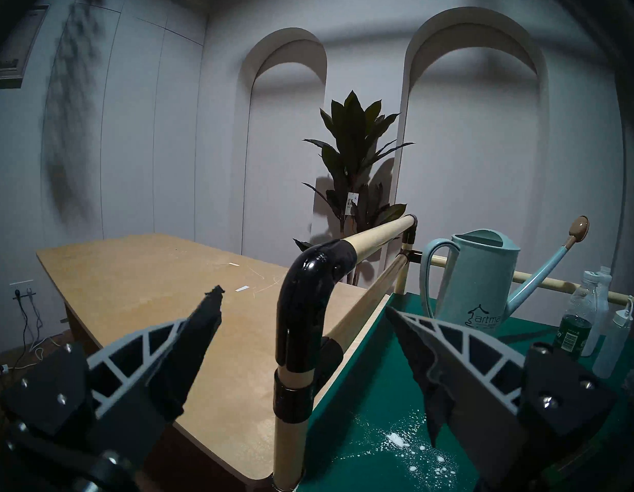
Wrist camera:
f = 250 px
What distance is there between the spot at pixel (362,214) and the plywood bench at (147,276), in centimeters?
111.2cm

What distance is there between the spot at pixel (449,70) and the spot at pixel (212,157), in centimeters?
189.0cm

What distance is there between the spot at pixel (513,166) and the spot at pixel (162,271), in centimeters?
179.0cm

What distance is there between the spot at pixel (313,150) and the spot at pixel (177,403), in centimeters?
190.5cm

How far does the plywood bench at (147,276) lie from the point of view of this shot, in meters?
0.685m

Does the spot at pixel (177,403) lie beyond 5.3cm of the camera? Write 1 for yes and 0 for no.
1

